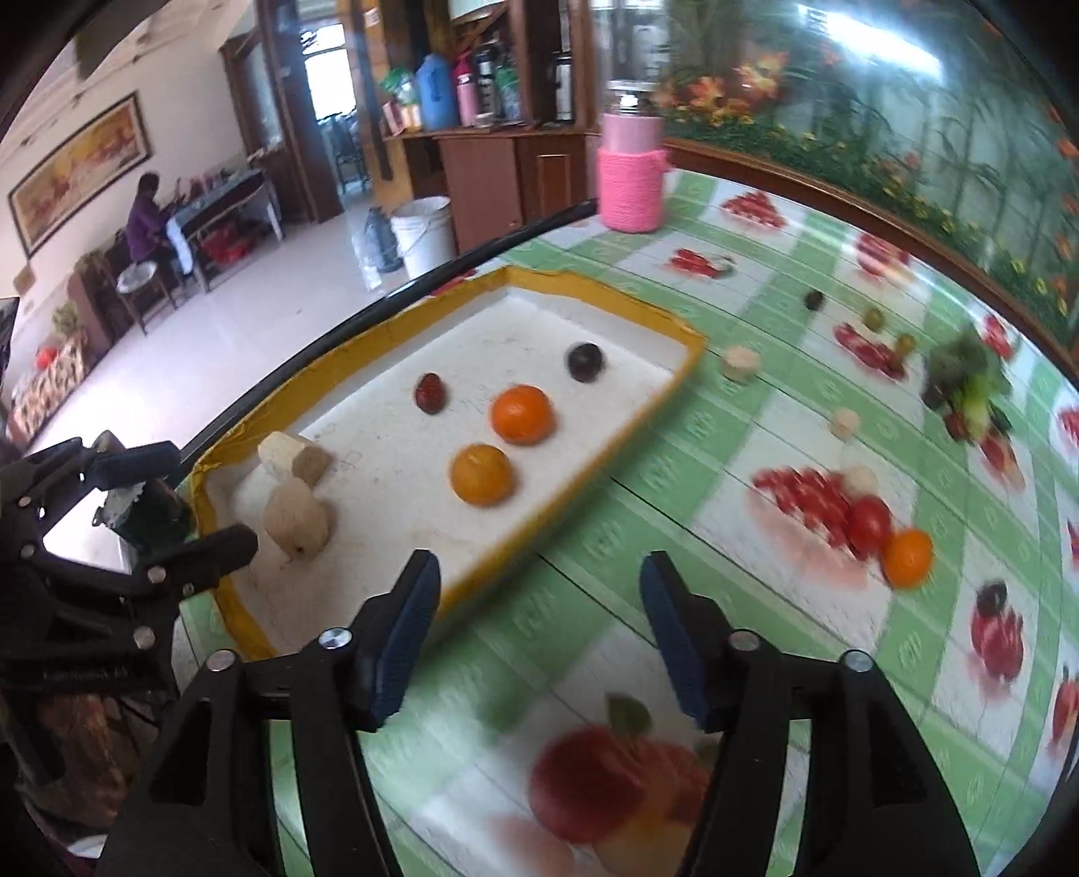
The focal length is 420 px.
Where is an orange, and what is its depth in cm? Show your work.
Pixel: (522, 415)
Edges: (490, 415), (553, 415)
Size in the image = 553 − 490 = 63 px
Real size ≈ 3.5 cm
Distance = focal length × real size ÷ size in the image = 420 × 3.5 ÷ 63 = 23.3 cm
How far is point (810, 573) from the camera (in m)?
0.18
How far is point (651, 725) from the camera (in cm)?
14.4
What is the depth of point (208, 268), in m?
2.63
